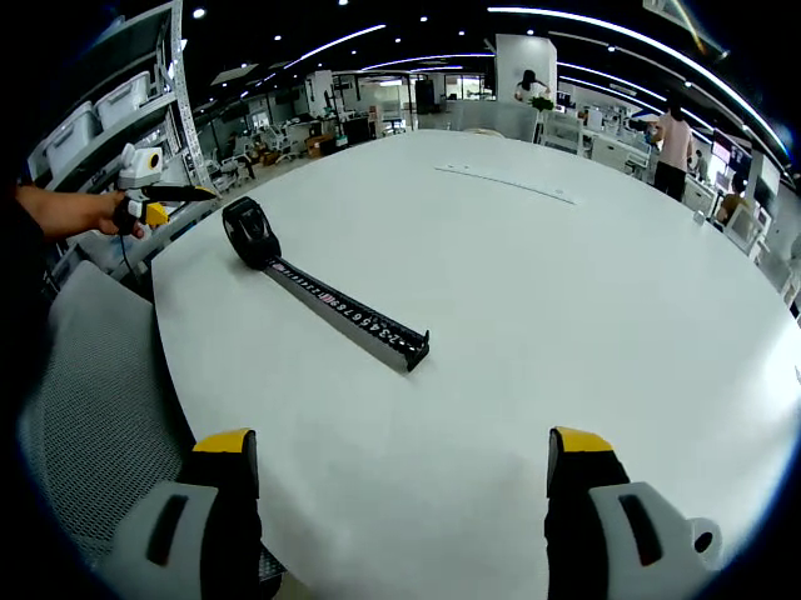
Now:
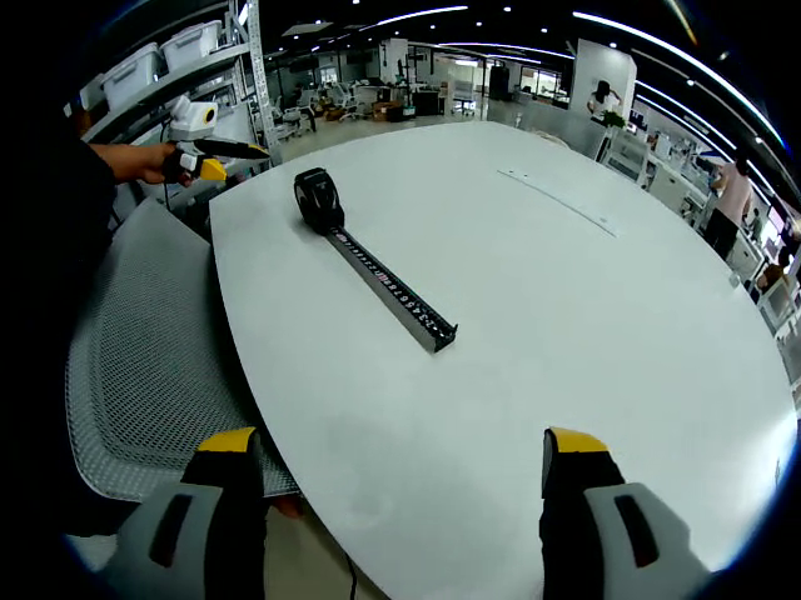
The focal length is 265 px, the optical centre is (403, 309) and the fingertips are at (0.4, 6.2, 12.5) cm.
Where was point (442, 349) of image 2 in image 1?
[415, 366]
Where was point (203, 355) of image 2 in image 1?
[153, 426]
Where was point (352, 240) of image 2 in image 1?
[290, 267]
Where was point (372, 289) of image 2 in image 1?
[319, 315]
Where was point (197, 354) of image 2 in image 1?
[144, 424]
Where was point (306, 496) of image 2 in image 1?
[287, 570]
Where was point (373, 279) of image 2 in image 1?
[318, 303]
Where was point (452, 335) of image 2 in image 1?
[424, 346]
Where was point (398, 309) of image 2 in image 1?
[353, 330]
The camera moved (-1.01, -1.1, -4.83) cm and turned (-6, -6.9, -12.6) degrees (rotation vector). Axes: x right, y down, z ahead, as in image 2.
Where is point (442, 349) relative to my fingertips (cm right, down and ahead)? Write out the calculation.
In image 1: (415, 366)
Lens distortion: small
Without the rotation = (415, 366) rotated by (6, 6.9, 12.6) degrees = (437, 343)
Shift in y = 343 - 349 = -6 px, too small to triangulate
Depth ~ 23.8 cm
Right of the camera = (x - centre x) * depth / focal length = (442 - 403) * 23.8 / 265 = 3.5 cm
Down from the camera = (y - centre y) * depth / focal length = (349 - 309) * 23.8 / 265 = 3.6 cm
From the fingertips = (right, down, depth) - fingertips = (3.5, 3.6, 23.8) - (0.4, 6.2, 12.5) = (3.1, -2.6, 11.3) cm
Between the fingers? no
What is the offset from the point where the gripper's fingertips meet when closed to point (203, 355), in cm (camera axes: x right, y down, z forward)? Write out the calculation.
In image 1: (153, 426)
Lens distortion: too large to triangulate
Depth ~ 21.9 cm
Right of the camera ~ -21.3 cm
Down from the camera ~ 4.9 cm
From the fingertips = (right, down, depth) - fingertips = (-21.3, 4.9, 21.9) - (0.4, 6.2, 12.5) = (-21.7, -1.3, 9.4) cm
Between the fingers? no
